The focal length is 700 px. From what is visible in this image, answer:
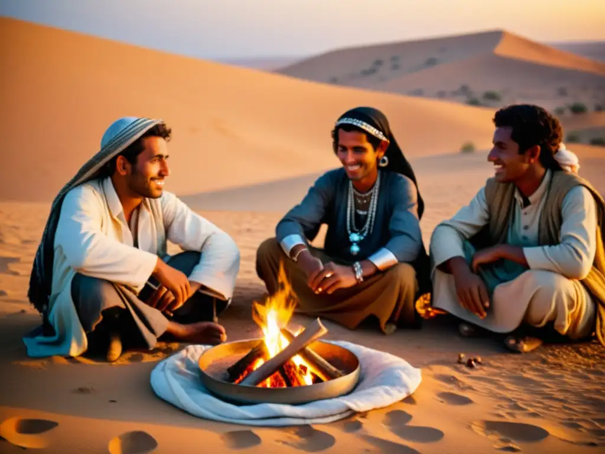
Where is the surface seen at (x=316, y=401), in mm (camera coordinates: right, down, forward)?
(75, 900, 3604)

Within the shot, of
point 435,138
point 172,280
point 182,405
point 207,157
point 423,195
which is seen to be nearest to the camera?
point 182,405

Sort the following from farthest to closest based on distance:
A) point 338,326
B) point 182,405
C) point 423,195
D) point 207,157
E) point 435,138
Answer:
1. point 435,138
2. point 207,157
3. point 423,195
4. point 338,326
5. point 182,405

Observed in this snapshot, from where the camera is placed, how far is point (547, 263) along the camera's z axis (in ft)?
15.6

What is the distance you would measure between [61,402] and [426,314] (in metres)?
2.79

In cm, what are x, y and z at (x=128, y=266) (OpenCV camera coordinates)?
(-107, 24, 432)

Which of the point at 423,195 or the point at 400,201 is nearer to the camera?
the point at 400,201

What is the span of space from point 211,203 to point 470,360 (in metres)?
10.0

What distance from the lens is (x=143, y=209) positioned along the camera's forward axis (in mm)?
4887

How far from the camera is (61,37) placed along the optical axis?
27.6m

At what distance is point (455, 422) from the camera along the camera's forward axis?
3619 mm

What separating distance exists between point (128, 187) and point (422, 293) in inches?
93.0

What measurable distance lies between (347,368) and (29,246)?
5.16 meters

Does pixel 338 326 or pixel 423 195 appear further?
pixel 423 195

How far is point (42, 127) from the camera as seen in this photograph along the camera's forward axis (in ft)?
65.3

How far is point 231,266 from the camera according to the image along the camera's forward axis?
16.8 ft

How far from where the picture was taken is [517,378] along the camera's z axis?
14.3 ft

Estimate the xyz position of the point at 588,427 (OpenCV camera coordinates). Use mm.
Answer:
(1491, 1042, 3643)

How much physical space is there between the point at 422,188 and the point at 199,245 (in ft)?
37.1

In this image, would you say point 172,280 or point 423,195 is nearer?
point 172,280

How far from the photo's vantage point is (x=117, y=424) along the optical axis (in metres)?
3.43

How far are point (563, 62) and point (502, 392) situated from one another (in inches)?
2804

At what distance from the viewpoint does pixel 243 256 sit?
25.9 ft
